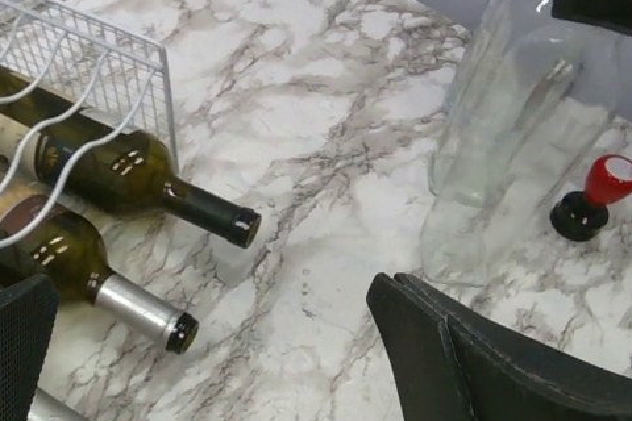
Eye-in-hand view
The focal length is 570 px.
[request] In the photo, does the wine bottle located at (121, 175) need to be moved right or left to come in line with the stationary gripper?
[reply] right
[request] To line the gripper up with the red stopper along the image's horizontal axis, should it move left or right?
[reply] right
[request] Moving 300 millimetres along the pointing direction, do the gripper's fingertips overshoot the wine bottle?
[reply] yes
